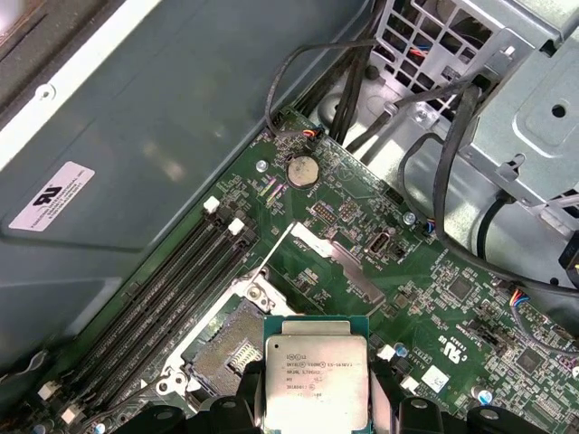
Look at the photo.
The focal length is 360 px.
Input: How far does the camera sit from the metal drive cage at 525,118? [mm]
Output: Estimated at 150mm.
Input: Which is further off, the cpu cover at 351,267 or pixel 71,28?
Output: The cpu cover at 351,267.
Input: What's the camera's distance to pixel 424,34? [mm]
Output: 194mm from the camera.
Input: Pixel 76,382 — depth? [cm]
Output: About 22.3cm.
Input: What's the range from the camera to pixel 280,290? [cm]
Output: Approximately 22.7cm.
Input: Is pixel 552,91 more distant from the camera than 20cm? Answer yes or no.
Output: No
